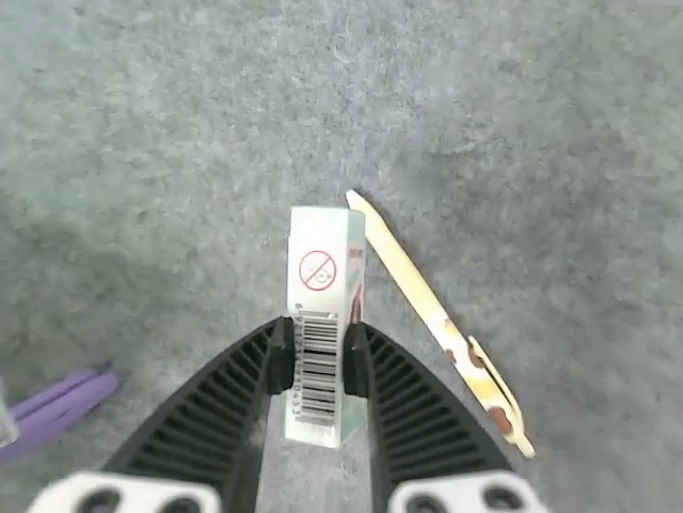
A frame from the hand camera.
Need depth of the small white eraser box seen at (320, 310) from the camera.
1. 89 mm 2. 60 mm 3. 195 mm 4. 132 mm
4
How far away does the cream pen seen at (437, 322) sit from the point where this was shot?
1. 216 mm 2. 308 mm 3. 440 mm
1
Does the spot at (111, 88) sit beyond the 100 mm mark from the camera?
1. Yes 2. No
1
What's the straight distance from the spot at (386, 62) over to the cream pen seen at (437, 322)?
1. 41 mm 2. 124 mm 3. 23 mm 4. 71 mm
2
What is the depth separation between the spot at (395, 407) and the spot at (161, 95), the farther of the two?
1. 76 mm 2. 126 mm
2
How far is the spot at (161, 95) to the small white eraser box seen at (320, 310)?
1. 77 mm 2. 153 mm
2
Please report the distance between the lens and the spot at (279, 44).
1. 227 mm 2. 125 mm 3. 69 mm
1
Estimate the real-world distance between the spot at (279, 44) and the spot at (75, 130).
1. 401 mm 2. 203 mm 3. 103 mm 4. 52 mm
3
